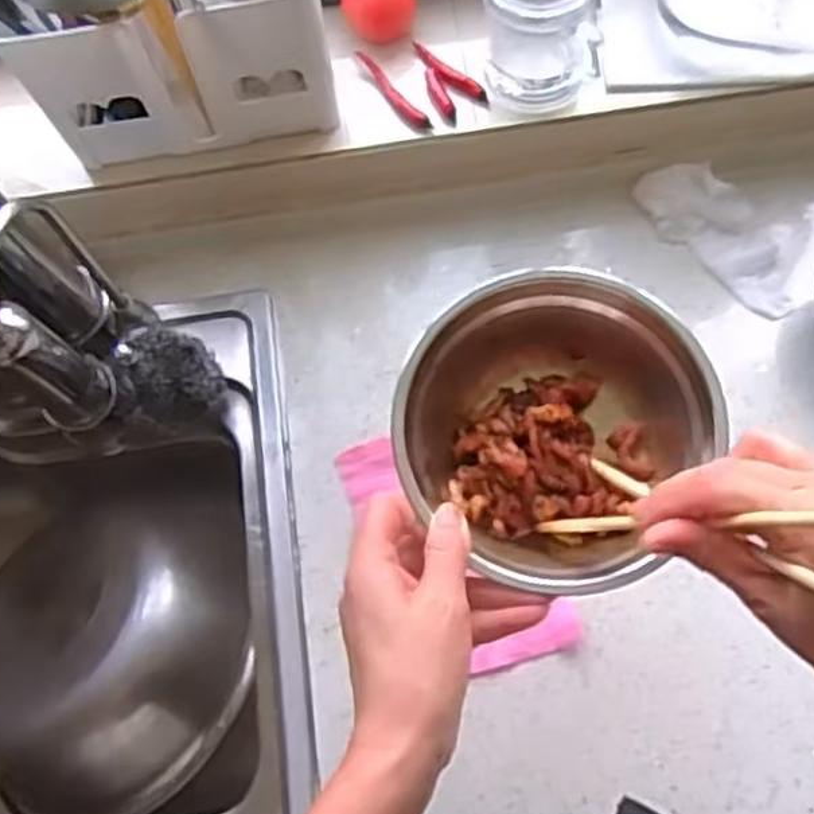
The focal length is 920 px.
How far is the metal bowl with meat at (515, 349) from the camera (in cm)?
49.1
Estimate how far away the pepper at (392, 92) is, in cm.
74.8
